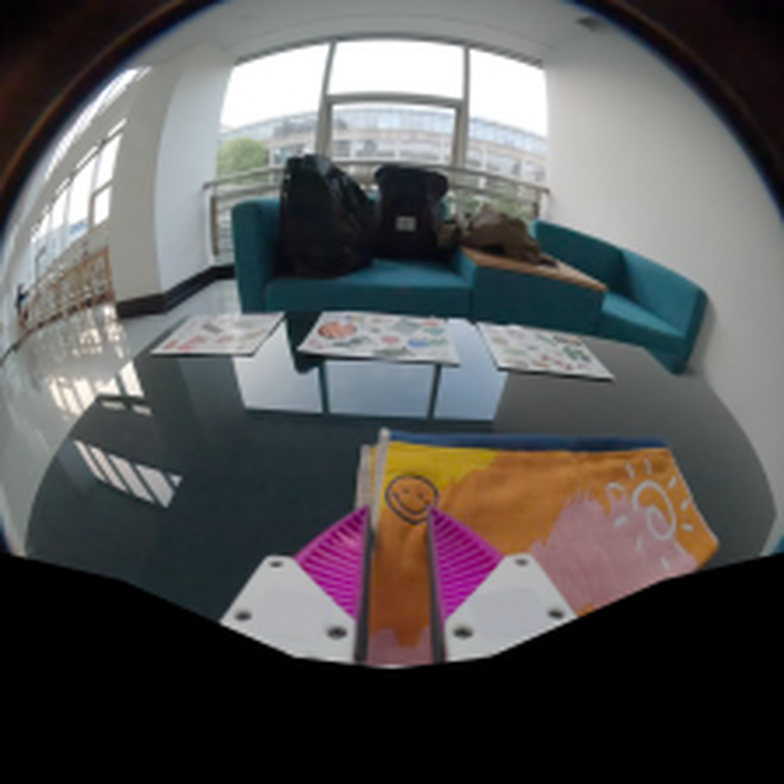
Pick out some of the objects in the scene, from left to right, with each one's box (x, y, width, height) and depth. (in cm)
white sticker sheet: [150, 312, 134, 42], 44.6 cm
teal sofa: [231, 196, 473, 175], 100.3 cm
black bag: [280, 154, 94, 126], 74.7 cm
white sticker sheet: [298, 312, 160, 52], 44.3 cm
orange cloth: [371, 441, 347, 224], 18.2 cm
black bag: [374, 164, 74, 95], 107.0 cm
white sticker sheet: [480, 322, 132, 56], 43.6 cm

